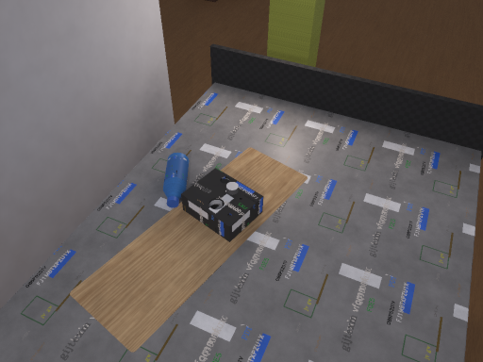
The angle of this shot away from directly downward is 45°.
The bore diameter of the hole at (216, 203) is 37 millimeters.
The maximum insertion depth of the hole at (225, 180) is 7 millimeters.
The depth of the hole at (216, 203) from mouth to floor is 20 millimeters.
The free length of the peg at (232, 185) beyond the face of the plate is 16 millimeters.
